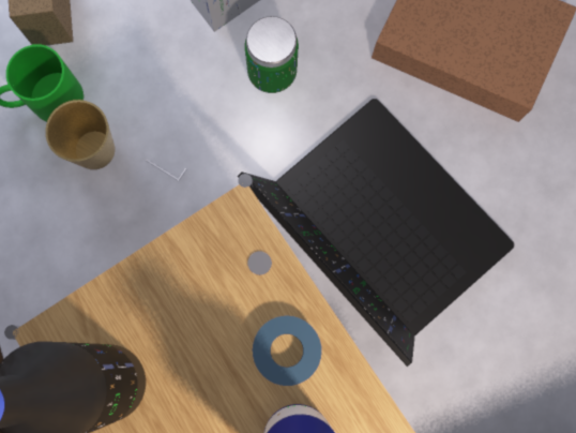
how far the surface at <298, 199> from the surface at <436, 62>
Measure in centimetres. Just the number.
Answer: 27.9
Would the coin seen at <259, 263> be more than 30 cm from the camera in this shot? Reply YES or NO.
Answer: YES.
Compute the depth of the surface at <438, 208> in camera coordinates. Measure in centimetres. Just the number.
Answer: 97.3
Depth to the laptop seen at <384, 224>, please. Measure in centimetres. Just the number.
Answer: 96.6
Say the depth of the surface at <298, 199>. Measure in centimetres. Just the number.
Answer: 97.2
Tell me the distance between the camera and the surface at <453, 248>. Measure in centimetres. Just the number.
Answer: 96.1
